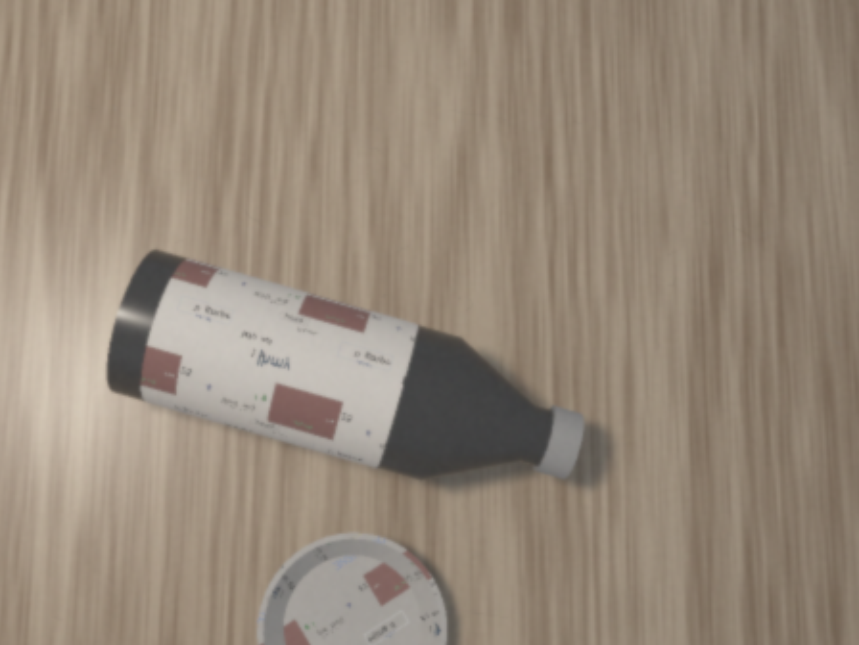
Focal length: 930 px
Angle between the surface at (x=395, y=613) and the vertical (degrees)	90°
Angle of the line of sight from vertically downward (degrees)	10°
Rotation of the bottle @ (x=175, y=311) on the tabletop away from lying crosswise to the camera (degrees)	15°
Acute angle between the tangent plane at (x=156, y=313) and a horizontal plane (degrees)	4°
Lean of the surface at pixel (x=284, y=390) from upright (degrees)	66°
